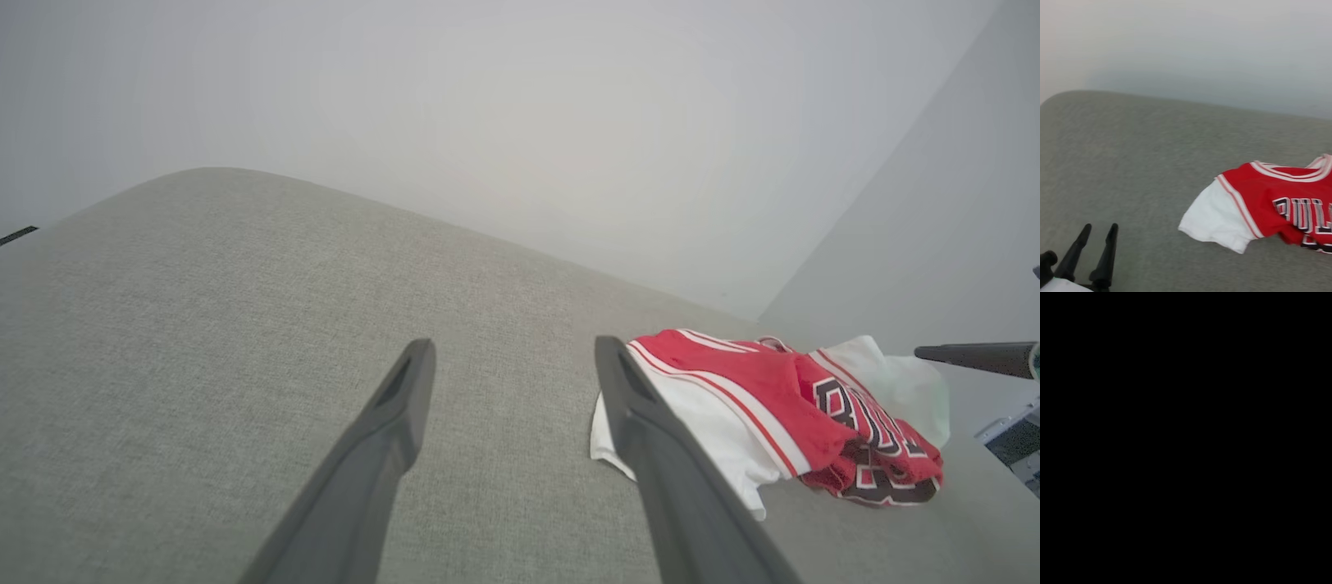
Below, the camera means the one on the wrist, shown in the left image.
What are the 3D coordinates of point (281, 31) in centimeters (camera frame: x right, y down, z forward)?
(-31.4, -34.4, 50.4)

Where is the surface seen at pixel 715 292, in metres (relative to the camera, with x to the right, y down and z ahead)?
(0.378, 0.000, 0.775)

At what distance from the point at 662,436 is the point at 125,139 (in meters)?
0.841

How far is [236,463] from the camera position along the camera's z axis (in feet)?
0.597

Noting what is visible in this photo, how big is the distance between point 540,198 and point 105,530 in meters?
0.592

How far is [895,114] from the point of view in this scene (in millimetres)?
578

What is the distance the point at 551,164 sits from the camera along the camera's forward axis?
618 millimetres

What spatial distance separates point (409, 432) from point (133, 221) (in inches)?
14.55

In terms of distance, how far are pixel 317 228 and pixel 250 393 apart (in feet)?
0.626

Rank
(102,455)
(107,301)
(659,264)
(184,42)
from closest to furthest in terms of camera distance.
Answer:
(102,455) < (107,301) < (184,42) < (659,264)

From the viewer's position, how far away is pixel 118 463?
0.167 m

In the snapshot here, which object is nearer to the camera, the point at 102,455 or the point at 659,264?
the point at 102,455

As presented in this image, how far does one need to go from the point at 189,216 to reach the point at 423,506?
31.1cm

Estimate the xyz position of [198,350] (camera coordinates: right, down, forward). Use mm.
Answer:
(-179, 33, 218)

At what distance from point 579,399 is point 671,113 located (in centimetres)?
49.1

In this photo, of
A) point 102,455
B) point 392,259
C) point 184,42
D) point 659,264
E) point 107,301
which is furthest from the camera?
point 659,264

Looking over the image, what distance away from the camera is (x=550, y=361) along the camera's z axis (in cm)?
29.4

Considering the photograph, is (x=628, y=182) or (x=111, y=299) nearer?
(x=111, y=299)

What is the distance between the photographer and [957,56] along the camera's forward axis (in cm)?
53.1

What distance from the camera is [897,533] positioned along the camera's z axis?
0.261 metres

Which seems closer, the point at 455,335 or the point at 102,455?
the point at 102,455

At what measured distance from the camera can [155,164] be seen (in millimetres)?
595

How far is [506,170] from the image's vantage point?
2.039ft
